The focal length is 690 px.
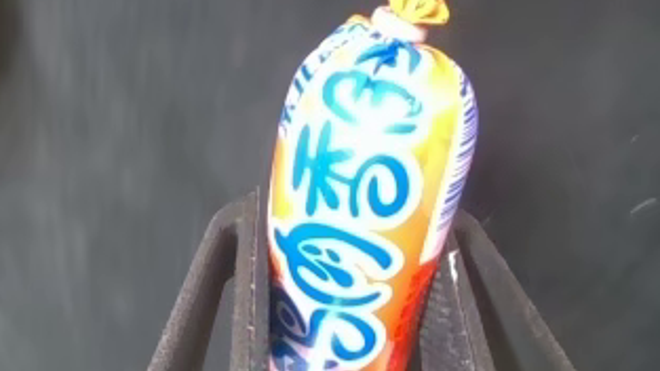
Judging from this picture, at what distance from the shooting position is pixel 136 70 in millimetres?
182

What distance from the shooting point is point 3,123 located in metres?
0.187

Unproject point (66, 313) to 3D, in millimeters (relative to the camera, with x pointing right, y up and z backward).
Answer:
(-81, -39, -204)

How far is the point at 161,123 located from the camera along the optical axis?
0.186 m

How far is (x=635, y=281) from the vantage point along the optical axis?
19.5 cm

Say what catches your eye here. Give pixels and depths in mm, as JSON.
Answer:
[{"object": "stick", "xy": [361, 245], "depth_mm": 96}]

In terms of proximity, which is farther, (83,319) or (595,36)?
(83,319)

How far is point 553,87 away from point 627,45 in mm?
19

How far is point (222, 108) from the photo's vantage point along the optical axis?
184 millimetres

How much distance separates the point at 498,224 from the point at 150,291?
10.2 cm

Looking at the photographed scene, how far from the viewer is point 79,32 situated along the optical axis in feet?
0.589

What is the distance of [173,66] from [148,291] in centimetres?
6.7

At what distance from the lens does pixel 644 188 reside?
187 mm

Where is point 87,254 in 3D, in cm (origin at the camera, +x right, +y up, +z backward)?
(-7.2, -2.0, -19.8)

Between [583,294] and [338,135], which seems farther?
[583,294]

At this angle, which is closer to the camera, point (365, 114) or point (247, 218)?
point (365, 114)

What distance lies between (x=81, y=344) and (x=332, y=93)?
15.1cm

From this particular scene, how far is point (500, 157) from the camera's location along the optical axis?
7.31 inches
